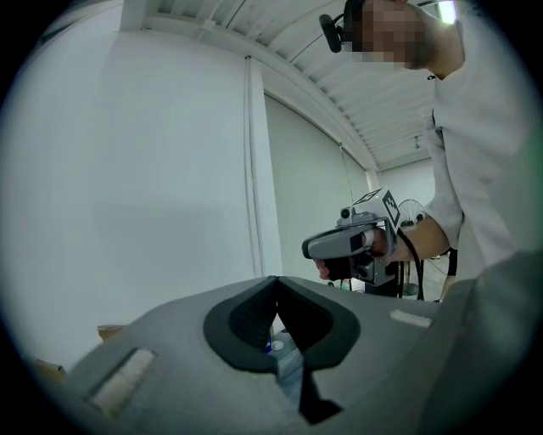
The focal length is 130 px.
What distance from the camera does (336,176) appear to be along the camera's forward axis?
1594mm

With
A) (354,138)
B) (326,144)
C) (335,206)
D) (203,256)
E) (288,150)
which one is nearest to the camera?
(203,256)

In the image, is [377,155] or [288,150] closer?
[288,150]

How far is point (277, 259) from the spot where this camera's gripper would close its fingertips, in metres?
0.45

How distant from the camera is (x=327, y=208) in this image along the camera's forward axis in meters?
1.30

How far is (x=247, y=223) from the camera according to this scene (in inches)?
20.03

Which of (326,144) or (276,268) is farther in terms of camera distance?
(326,144)

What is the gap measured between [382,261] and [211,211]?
481 millimetres

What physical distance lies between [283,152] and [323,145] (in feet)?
2.94

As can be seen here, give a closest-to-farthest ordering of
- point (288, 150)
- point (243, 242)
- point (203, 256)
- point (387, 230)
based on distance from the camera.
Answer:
point (387, 230) < point (203, 256) < point (243, 242) < point (288, 150)

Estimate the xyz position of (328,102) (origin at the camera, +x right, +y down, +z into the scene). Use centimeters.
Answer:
(77.6, -157.8, 134.3)

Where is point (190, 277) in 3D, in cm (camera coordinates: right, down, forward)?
(-26.1, 19.5, 34.3)

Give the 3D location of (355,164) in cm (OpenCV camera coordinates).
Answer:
(187.1, -116.6, 247.5)

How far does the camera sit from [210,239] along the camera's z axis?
410mm

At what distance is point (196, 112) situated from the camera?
42.2cm

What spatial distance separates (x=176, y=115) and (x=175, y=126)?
0.06 m

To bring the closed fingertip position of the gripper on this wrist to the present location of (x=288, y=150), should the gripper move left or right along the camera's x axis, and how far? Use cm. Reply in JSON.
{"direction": "right", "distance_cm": 12.6}

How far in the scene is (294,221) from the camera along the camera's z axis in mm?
956

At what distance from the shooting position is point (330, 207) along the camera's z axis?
1.34m

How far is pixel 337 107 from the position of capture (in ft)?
4.87

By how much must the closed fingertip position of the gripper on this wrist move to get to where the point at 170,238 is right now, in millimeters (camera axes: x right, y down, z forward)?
(-320, 15, 220)

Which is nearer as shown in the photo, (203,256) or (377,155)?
(203,256)

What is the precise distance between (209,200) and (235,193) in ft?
0.35

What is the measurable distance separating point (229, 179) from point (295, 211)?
0.61m

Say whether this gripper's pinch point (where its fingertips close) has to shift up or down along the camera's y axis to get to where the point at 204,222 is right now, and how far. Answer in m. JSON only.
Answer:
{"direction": "up", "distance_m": 0.033}

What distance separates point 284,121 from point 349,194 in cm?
144.8

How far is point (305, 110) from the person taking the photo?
1.31m
